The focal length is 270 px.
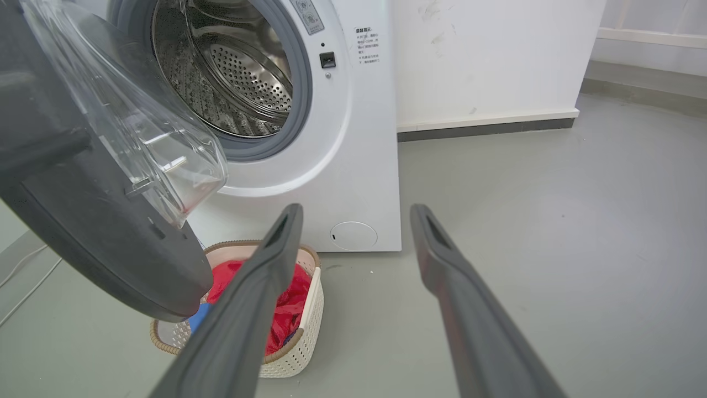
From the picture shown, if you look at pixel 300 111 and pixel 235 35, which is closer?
pixel 300 111

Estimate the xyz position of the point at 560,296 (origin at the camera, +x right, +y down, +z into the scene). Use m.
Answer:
(0.449, 0.216, 0.562)

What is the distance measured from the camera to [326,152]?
0.53 meters

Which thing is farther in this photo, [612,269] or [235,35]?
[235,35]

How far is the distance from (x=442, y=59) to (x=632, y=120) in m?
0.82

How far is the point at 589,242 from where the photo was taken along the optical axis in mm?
648

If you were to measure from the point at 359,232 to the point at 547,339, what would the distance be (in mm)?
428

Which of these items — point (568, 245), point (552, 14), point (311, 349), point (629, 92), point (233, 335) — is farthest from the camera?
point (629, 92)

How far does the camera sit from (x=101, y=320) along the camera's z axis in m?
0.69

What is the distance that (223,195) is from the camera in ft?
1.98

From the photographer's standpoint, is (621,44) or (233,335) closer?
(233,335)

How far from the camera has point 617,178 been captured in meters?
0.80

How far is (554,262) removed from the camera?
62.6 centimetres

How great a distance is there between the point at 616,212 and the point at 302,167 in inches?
32.77

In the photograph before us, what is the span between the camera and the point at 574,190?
30.96 inches

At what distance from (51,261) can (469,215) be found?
1.42 metres

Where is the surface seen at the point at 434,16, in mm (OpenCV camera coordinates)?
(266, -564, 850)

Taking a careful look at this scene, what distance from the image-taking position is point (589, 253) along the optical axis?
0.63m

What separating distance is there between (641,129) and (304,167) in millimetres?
1265

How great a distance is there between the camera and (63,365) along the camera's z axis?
603 mm

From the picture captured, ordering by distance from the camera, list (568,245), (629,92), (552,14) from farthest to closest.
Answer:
(629,92) > (552,14) > (568,245)

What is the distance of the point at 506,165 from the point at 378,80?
28.28 inches

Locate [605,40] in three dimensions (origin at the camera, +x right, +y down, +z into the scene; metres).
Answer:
(1.223, -0.742, 1.237)
